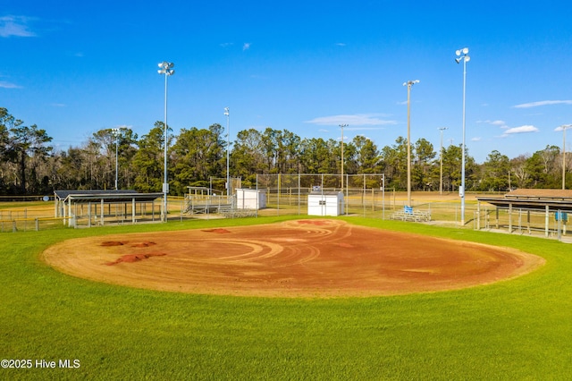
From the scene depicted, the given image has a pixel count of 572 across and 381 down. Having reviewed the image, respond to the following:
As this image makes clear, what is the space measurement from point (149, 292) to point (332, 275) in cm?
686

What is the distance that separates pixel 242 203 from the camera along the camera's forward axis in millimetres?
46938

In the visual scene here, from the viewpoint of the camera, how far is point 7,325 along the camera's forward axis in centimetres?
927

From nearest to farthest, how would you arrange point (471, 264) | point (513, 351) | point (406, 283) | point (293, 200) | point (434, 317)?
point (513, 351) → point (434, 317) → point (406, 283) → point (471, 264) → point (293, 200)

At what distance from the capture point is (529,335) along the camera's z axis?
8953mm

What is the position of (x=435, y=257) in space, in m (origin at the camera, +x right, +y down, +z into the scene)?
(7.32, 3.26, 18.89)

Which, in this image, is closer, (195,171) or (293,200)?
(293,200)

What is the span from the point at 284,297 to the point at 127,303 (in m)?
4.63

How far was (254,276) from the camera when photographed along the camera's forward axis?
14820 millimetres

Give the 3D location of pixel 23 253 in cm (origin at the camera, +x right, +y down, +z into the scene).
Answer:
(-1238, 297, 1822)

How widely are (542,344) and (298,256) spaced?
11727 mm

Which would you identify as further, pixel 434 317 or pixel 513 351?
pixel 434 317

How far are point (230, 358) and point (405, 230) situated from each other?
23791mm

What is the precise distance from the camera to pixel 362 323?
977 cm

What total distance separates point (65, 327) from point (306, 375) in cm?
597

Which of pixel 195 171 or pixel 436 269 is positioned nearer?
pixel 436 269

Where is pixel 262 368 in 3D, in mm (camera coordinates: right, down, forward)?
(-454, 3404, 7410)

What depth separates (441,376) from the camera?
280 inches

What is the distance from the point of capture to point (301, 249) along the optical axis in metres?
20.8

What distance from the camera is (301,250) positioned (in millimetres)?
20547

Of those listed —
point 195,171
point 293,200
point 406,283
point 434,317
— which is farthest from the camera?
point 195,171

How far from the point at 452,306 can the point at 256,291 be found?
236 inches

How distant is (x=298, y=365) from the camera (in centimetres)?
752
